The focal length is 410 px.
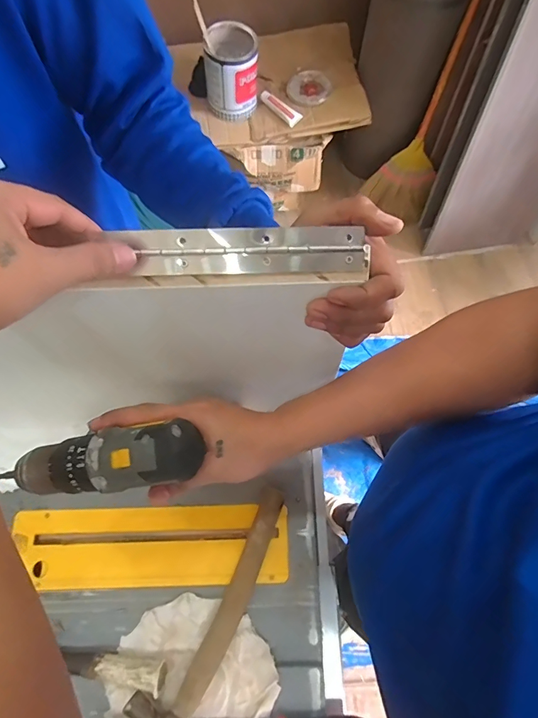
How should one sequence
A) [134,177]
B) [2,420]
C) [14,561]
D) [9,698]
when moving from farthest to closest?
[2,420]
[134,177]
[14,561]
[9,698]

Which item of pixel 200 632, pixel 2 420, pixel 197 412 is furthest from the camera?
pixel 2 420

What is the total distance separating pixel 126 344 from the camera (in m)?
0.379

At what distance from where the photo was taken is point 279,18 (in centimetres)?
144.7

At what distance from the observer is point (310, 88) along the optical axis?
54.79 inches

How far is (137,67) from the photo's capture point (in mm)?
377

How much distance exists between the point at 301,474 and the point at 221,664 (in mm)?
238

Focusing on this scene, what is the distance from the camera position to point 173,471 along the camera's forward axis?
323 mm

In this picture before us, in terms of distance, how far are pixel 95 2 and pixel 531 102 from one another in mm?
1530

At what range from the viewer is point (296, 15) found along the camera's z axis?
1.432 m

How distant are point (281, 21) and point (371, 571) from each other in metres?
1.760

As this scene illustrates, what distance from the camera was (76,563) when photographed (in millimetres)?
523

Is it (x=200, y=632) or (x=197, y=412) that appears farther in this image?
(x=200, y=632)

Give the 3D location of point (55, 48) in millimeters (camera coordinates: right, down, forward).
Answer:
(-182, -264, 350)

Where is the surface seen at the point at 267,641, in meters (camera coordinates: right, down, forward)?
(-0.002, 0.341, 0.496)

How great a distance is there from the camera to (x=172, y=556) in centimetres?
52.5

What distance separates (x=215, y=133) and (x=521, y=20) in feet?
3.006

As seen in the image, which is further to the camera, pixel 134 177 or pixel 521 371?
pixel 134 177

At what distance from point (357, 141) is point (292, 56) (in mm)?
382

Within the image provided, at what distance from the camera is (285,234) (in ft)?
0.958

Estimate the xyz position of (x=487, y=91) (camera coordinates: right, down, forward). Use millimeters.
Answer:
(695, -851, 1310)

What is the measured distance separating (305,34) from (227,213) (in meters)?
1.507

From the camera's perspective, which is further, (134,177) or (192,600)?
(192,600)
